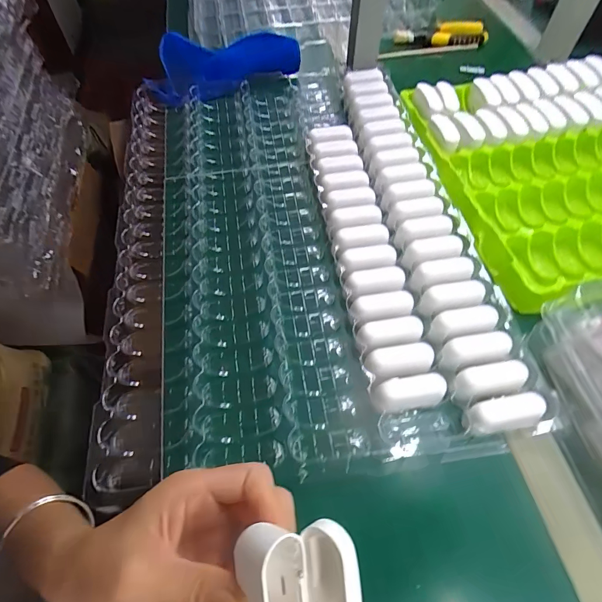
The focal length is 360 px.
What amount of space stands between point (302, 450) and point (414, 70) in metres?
0.690

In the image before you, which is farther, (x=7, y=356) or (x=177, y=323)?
(x=7, y=356)

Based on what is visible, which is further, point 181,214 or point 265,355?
point 181,214

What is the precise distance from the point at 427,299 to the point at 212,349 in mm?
217

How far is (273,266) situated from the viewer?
396mm

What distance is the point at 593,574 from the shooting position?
256 mm

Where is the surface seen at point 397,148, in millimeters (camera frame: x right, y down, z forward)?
(124, -193, 484)

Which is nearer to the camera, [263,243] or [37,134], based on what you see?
[263,243]

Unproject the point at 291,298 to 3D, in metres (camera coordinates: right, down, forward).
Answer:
(-0.010, -0.001, 0.382)

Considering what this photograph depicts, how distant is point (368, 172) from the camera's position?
0.469 meters

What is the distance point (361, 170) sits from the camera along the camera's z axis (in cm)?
45.6

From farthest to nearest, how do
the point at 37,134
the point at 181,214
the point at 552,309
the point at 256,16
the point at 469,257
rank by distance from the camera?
the point at 37,134, the point at 256,16, the point at 181,214, the point at 469,257, the point at 552,309

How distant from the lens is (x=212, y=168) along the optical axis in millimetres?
488

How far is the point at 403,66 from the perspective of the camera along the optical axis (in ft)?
2.204

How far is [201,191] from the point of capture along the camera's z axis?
0.455 m

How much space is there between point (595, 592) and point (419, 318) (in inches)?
9.76

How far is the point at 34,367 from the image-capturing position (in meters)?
0.797

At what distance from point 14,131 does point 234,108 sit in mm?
497

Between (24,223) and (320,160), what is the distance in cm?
64.3

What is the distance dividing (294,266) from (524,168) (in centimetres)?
34.7

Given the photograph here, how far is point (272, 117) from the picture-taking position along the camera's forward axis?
0.537 meters

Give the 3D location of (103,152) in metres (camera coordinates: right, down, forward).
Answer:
(-0.643, -0.476, 1.221)

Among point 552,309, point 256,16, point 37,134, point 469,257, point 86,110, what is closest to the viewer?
point 552,309
